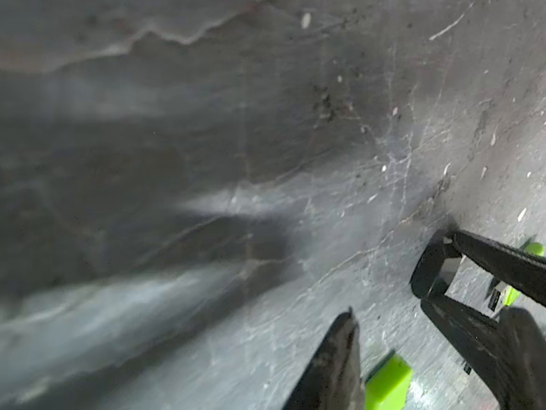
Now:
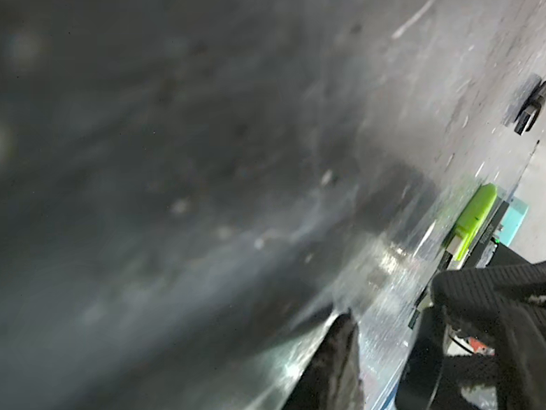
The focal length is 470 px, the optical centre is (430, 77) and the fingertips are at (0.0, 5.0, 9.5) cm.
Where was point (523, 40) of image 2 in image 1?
[540, 90]
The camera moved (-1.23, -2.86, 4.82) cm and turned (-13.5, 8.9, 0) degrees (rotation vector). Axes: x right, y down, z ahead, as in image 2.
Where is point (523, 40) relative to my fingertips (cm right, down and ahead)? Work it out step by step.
Same point in image 1: (540, 90)
Lens distortion: small
With the camera's turn undone = (540, 90) rotated by (13.5, -8.9, 0) degrees = (466, -21)
Disparity in y = -21 − 40 = -61 px
Pixels from centre = -21 − 77 = -98 px
Depth = (focal length × move down − pixels from centre × move ahead) ÷ disparity = (470 × (-2.86) − (-98) × 4.82) ÷ (-61) = (-1344.2 − (-472.36)) ÷ (-61) = -871.84 ÷ (-61) = 14.3 cm
Right of the camera = (x − centre x) × depth ÷ focal length = (523 − 430) × 14.3 ÷ 470 = 2.8 cm
Down from the camera = (y − centre y) × depth ÷ focal length = (40 − 77) × 14.3 ÷ 470 = -1.1 cm
From the fingertips = (right, down, depth) − fingertips = (2.8, -1.1, 14.3) − (0.0, 5.0, 9.5) = (2.8, -6.1, 4.8) cm
Between the fingers? no
